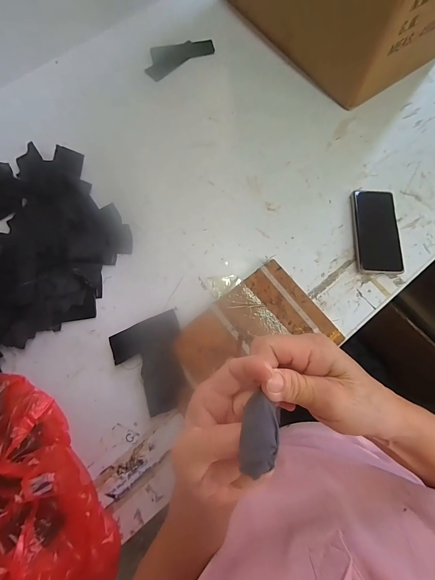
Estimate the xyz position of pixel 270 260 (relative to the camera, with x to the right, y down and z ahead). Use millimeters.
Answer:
(92, -51, 499)

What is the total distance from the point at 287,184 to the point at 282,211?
2.39 inches

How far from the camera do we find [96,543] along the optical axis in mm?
359

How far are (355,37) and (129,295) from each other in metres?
0.610

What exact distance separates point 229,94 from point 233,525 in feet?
2.427

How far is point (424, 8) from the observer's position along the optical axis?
46.4cm

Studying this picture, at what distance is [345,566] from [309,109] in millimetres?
714

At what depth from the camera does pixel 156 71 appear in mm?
644

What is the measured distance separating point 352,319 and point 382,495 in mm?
281

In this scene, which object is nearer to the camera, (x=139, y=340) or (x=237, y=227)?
(x=139, y=340)

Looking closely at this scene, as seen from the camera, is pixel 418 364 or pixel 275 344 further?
pixel 418 364

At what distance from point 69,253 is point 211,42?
1.912 feet

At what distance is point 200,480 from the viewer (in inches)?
7.56

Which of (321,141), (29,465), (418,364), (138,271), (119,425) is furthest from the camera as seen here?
(418,364)

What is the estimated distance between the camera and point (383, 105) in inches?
23.72

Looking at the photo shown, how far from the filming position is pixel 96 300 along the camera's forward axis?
0.488 meters

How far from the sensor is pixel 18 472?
365 millimetres

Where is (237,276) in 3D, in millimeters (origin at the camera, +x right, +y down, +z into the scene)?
(34, -23, 494)

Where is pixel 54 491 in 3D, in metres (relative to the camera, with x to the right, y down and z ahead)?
(-0.209, 0.259, 0.369)

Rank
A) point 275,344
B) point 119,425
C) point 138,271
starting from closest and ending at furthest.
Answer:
point 275,344 → point 119,425 → point 138,271

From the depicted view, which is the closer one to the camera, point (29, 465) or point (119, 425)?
point (29, 465)

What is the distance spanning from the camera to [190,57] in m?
0.649

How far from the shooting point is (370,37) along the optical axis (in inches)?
19.40
